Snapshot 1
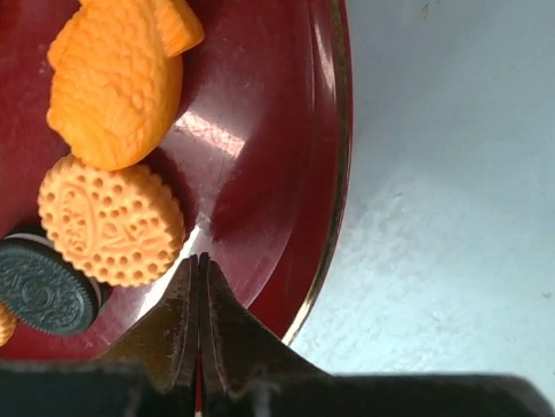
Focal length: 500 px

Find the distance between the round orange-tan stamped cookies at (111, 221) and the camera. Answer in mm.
141
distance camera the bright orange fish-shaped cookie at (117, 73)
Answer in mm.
109
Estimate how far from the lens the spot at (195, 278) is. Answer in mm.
118
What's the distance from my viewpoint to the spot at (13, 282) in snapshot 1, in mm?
167
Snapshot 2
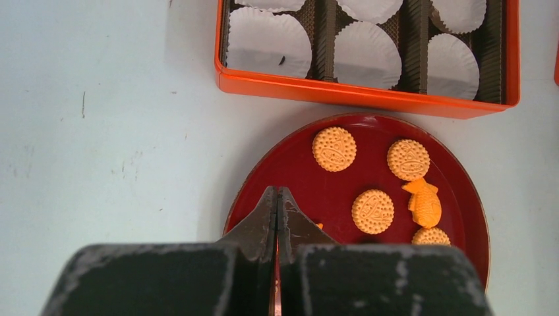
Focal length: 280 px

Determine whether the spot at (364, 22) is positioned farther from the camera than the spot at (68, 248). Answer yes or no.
yes
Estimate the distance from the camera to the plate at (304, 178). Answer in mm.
302
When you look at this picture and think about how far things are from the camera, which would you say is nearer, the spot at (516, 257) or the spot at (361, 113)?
spot at (361, 113)
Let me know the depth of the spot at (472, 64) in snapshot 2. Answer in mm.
338
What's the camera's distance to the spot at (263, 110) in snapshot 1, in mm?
125
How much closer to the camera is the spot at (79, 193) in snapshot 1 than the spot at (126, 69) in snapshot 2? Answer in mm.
140
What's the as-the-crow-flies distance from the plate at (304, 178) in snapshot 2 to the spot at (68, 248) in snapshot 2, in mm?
234
